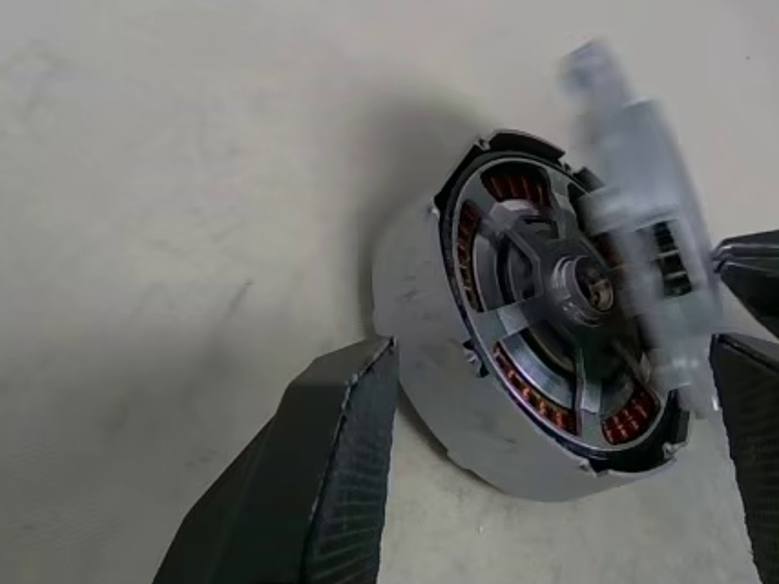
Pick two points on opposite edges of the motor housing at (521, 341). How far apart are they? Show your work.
True span ~ 7.6 cm
Opposite edges: (454, 170), (582, 497)
Span in the image = sqrt((582 - 454)**2 + (497 - 170)**2) = 351 px
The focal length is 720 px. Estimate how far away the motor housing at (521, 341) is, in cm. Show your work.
Depth = focal length * true span / span in the image = 720 * 7.6 / 351 = 15.6 cm
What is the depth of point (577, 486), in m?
0.15
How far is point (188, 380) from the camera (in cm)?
12.6
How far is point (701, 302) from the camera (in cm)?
15.5
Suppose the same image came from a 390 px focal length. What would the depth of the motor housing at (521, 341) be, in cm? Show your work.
Depth = focal length * true span / span in the image = 390 * 7.6 / 351 = 8.4 cm
